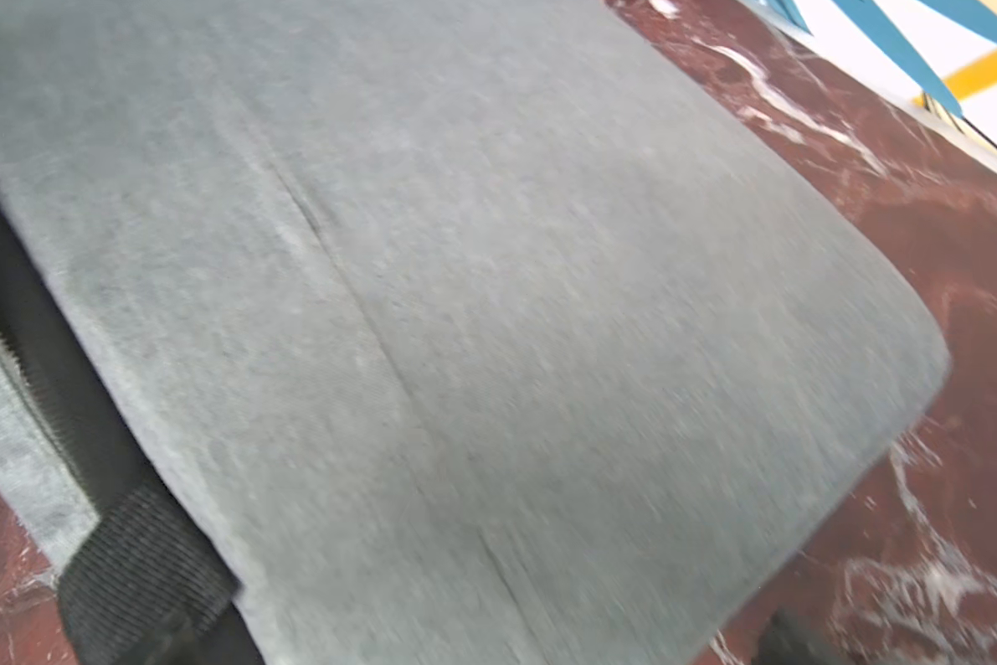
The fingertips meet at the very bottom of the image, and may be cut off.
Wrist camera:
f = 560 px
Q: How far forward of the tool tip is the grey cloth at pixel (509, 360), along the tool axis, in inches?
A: 4.7 in
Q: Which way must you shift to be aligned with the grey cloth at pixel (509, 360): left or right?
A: Right
